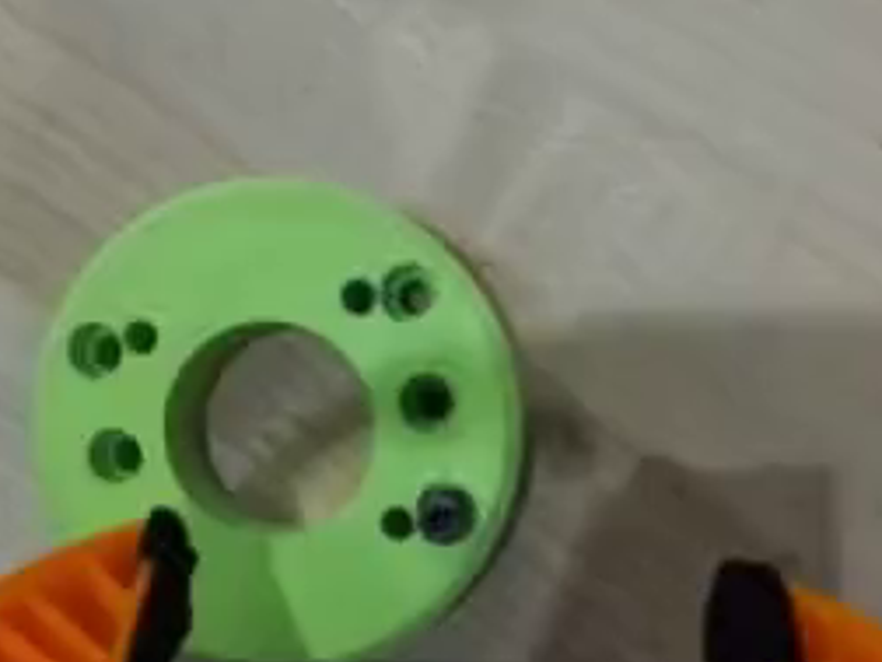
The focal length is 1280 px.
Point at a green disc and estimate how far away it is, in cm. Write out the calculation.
Position in the image: (264, 253)
Edge pixels: (98, 250), (472, 583)
Size in the image = sqrt((472 - 98)**2 + (583 - 250)**2) = 501 px
Real size ~ 8.9 cm
Distance from the camera = focal length * real size / size in the image = 1280 * 8.9 / 501 = 22.7 cm
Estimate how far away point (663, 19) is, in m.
0.23
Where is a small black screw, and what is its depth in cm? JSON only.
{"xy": [442, 502], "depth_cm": 22.3}
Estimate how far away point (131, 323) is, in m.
0.23
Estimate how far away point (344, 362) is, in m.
0.24
